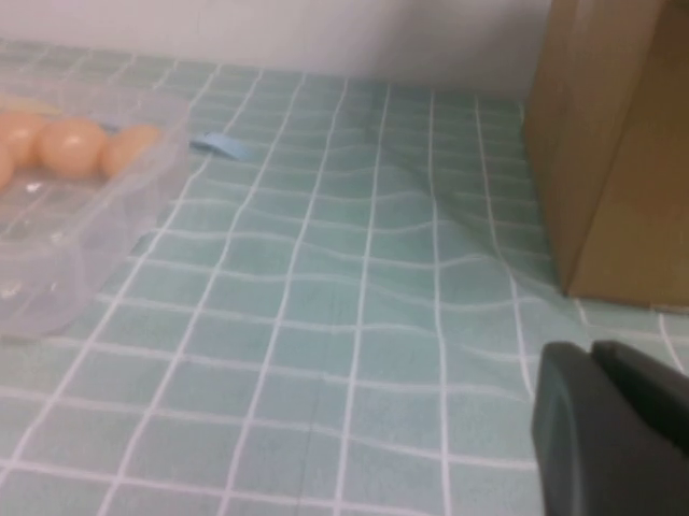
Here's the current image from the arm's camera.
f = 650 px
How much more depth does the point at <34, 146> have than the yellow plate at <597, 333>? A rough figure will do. The camera can't see the yellow plate from here.
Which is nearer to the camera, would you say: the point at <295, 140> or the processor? The camera can't see the processor from here.
